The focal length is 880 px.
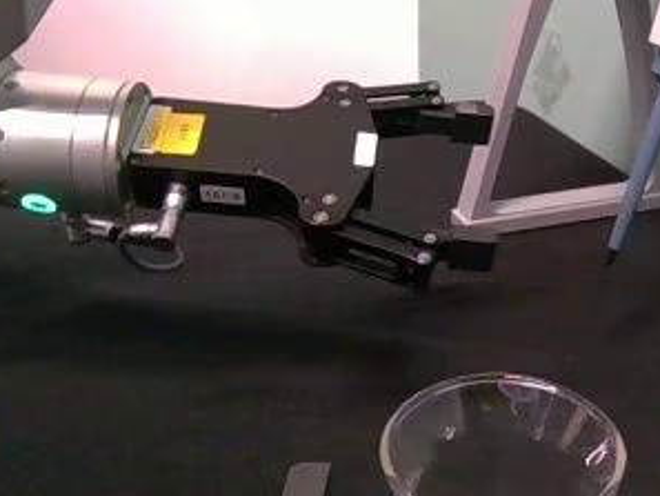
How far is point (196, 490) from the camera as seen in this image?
37.1 cm

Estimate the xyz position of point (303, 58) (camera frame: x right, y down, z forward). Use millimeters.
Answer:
(-30, -229, 1070)

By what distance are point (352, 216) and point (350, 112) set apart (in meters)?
0.06

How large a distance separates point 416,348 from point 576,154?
12.86 inches

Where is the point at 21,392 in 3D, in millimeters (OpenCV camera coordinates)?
(-143, 68, 441)

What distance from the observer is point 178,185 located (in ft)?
1.17

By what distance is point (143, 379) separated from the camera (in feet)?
1.46

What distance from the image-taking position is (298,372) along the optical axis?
44.1 centimetres

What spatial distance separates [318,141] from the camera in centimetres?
36.2

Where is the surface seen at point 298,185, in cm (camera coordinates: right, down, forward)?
(-1.1, -2.4, 34.6)

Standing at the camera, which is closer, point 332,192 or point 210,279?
point 332,192

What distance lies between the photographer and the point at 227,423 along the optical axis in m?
0.41

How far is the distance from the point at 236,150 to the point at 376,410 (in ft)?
0.45

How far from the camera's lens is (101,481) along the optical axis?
38.0 cm

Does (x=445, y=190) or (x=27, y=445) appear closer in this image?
(x=27, y=445)

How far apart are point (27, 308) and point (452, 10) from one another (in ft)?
1.99

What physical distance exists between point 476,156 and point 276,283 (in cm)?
15.2

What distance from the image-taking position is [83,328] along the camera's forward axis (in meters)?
0.49

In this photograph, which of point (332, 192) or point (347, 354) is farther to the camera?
point (347, 354)

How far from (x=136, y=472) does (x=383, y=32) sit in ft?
2.58

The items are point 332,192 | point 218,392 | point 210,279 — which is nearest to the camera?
point 332,192

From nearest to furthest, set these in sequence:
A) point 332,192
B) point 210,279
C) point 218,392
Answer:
point 332,192, point 218,392, point 210,279

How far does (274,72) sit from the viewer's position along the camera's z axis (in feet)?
3.52
